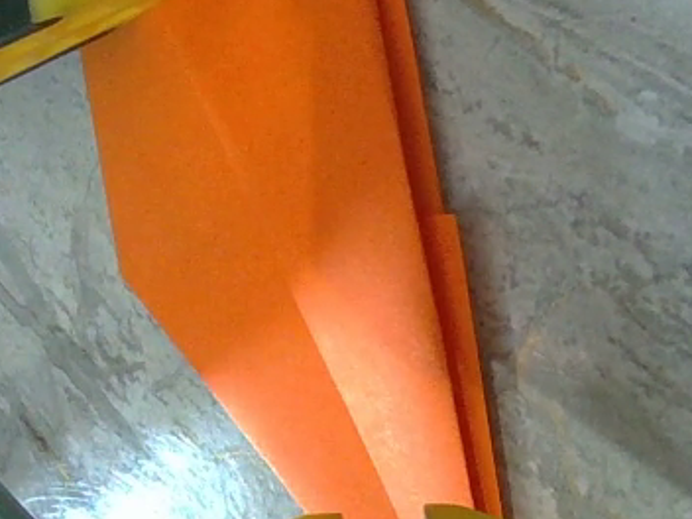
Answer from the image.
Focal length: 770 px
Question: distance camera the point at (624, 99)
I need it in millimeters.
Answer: About 96 millimeters

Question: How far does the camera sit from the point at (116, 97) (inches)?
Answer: About 6.6 inches

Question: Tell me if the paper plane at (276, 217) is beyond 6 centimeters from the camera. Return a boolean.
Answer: True

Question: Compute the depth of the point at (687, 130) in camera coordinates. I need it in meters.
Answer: About 0.092 meters

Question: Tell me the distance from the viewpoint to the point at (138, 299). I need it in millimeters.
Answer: About 180 millimeters

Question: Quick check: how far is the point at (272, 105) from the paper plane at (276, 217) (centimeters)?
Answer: About 2.0 centimeters

